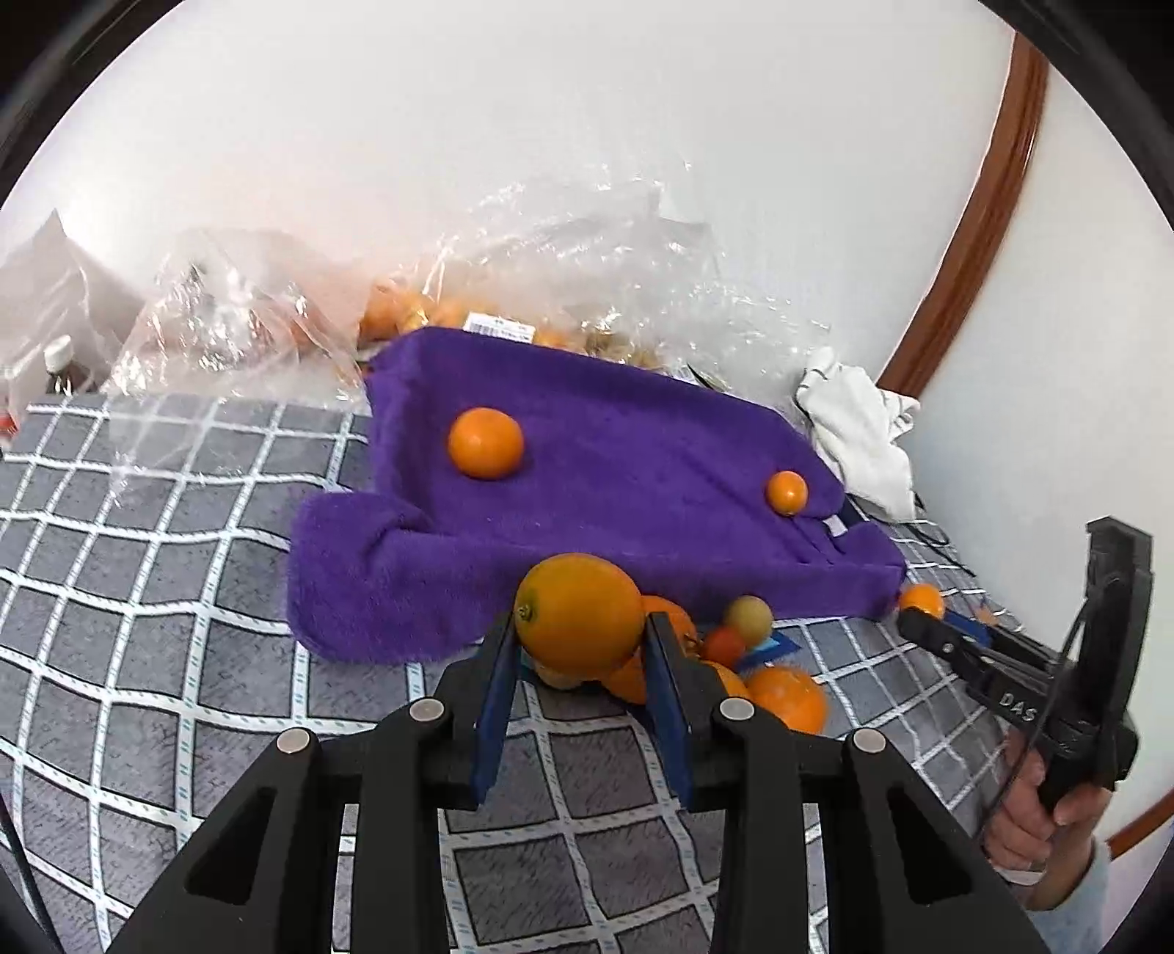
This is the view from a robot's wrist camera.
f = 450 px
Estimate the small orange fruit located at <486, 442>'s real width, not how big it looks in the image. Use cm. 3.9 centimetres
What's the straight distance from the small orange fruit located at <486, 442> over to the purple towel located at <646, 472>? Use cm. 11.9 centimetres
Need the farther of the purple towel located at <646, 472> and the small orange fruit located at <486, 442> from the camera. the purple towel
